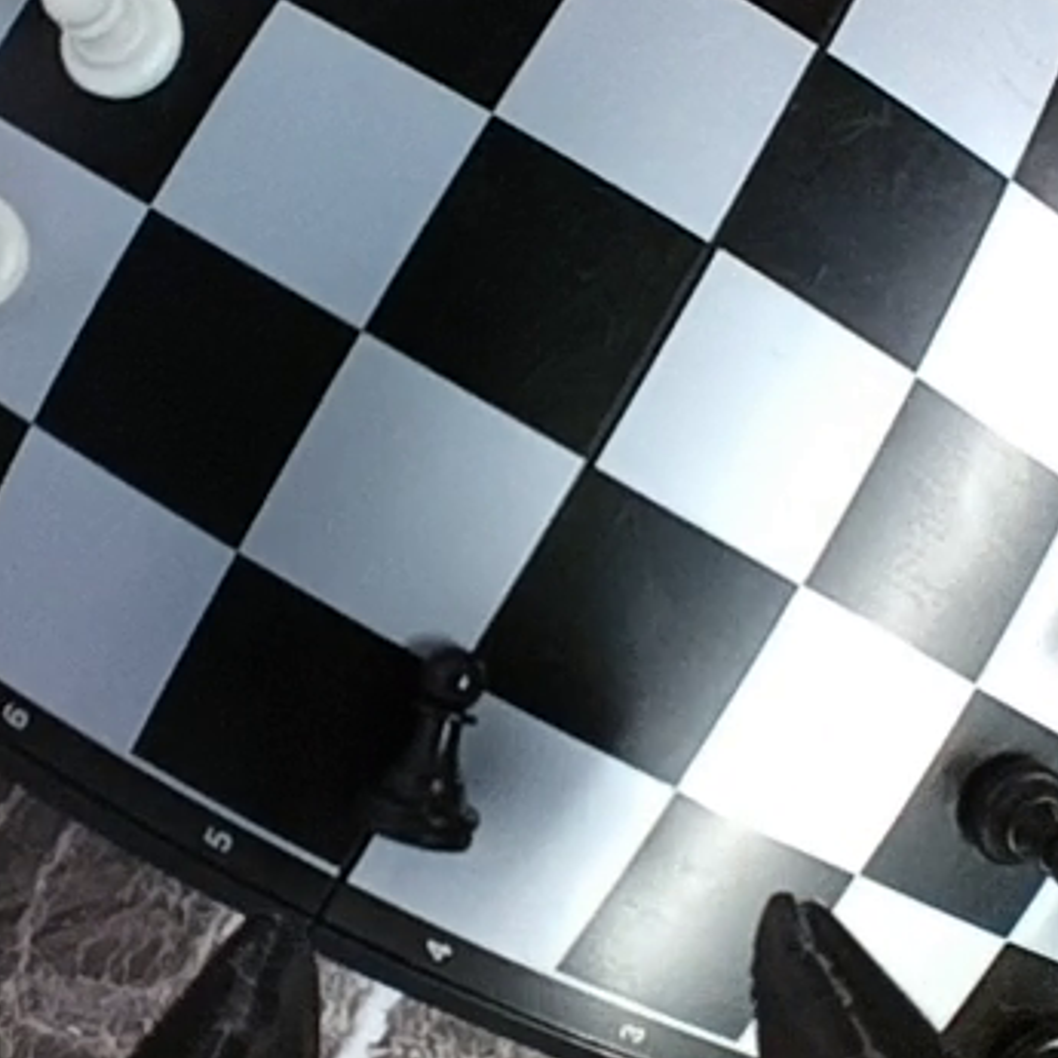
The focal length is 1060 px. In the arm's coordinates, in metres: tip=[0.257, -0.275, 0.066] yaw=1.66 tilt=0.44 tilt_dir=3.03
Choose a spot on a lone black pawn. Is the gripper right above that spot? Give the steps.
Lone black pawn: pixel (433, 752)
Spot straight below the gripper: (509, 821)
Gap right in the image: about -0.009 m
Gap up in the image: about 0.013 m
Image right, in the arm's axes = (cos(yaw), sin(yaw)) = (cos(1.66), sin(1.66)) = (-0.089, 0.996)
Image up, in the arm's axes = (-sin(yaw), cos(yaw)) = (-0.996, -0.089)
Move = gap right * image right + gap up * image up = -0.009 * (-0.089, 0.996) + 0.013 * (-0.996, -0.089) = (-0.012, -0.010) m
Target = tip + move = (0.257, -0.275) + (-0.012, -0.010) = (0.245, -0.285) m
Length of the move = sqrt((-0.012)^2 + (-0.010)^2) = 0.016 m
Lined up (within 0.02 m)? 0.016 < 0.02, so yes
